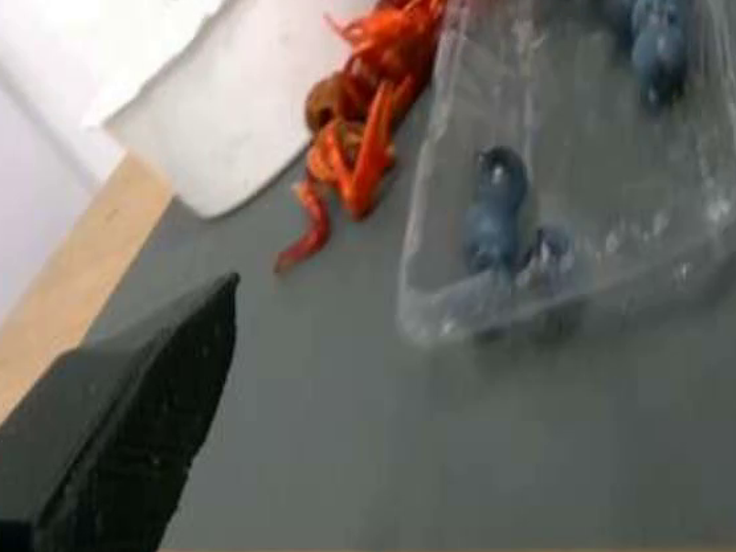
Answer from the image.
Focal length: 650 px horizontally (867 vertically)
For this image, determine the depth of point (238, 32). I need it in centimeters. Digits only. 38.9
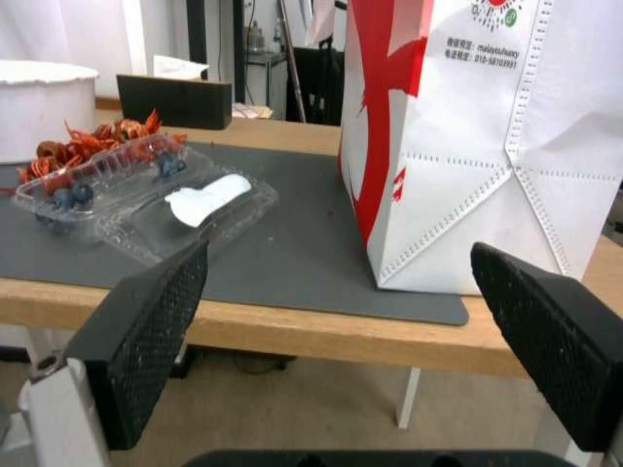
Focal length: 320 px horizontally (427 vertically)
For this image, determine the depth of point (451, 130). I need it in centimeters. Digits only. 26.1
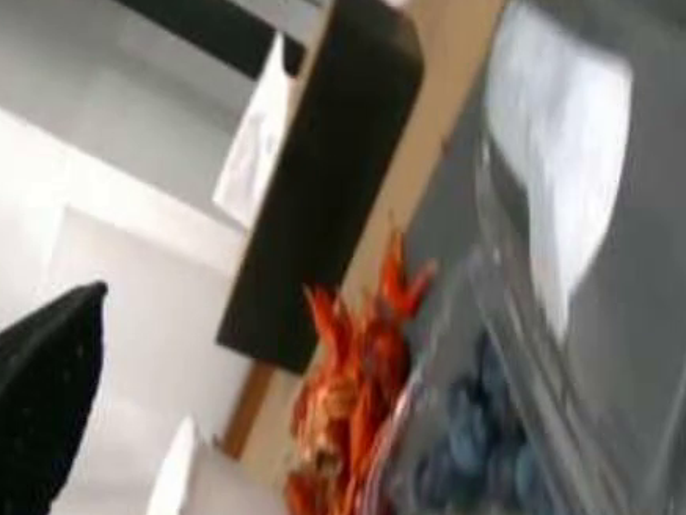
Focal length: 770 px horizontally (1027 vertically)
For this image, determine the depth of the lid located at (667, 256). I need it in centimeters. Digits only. 23.3
